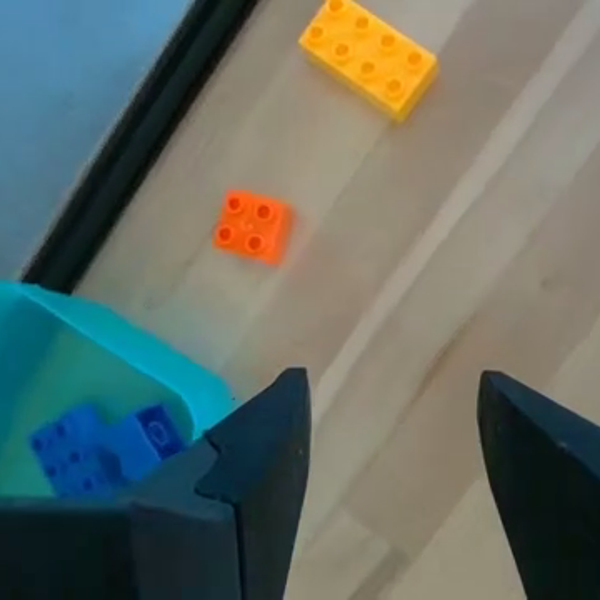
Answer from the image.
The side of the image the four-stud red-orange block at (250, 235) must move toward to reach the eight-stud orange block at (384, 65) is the right.
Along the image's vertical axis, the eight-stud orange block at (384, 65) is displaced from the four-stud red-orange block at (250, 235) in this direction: up.
